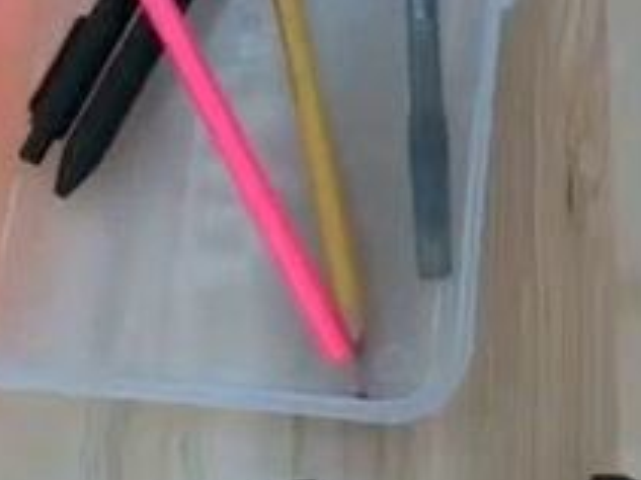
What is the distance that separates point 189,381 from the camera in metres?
0.242

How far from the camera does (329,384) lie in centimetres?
23.5

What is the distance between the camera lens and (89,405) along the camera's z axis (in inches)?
9.87

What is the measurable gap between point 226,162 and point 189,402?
2.36 inches

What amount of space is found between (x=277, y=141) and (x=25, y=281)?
2.93 inches

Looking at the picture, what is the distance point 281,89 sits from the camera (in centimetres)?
26.5

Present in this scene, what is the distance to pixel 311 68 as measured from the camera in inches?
10.29

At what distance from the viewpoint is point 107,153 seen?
26.8 centimetres

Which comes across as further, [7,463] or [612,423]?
[7,463]

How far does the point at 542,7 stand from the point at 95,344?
14.4 cm

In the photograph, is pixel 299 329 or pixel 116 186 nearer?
pixel 299 329

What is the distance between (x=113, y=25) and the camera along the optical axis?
26.7 cm

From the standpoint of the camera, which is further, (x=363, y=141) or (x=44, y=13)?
(x=44, y=13)

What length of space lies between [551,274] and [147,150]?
0.362 feet

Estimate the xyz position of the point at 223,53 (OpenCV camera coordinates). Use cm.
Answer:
(-2.6, -4.9, 27.3)

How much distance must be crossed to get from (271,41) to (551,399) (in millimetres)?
120

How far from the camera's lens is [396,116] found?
0.839 ft

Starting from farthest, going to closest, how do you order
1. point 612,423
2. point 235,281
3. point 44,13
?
point 44,13 > point 235,281 > point 612,423

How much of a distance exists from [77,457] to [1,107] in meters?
0.091

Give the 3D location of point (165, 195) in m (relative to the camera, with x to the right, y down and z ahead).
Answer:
(-0.040, -0.011, 0.261)

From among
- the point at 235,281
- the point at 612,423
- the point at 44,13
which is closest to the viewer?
the point at 612,423

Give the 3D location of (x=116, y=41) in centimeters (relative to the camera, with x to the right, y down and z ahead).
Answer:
(-5.3, -5.1, 26.9)

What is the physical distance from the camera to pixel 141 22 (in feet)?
0.872
